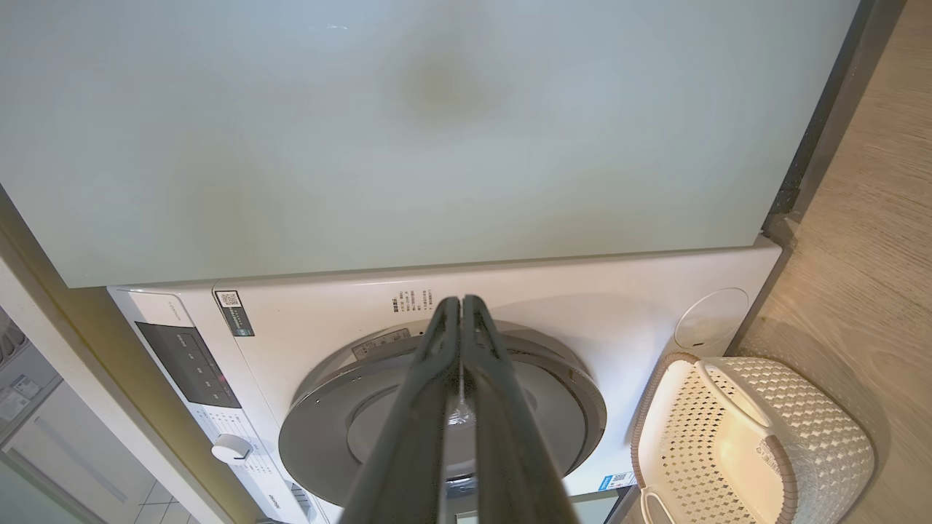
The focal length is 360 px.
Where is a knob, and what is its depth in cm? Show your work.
Location: (231, 450)
Edge pixels: (215, 441), (246, 457)
Span in the image = sqrt((246 - 215)^2 + (457 - 441)^2) = 35 px
True span ≈ 4.8 cm
Depth = focal length * true span / span in the image = 360 * 4.8 / 35 = 49.4 cm
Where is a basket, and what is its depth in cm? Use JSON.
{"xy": [752, 453], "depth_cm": 52.0}
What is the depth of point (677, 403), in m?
0.558
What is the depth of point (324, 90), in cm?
28.5
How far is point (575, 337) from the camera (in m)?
0.473
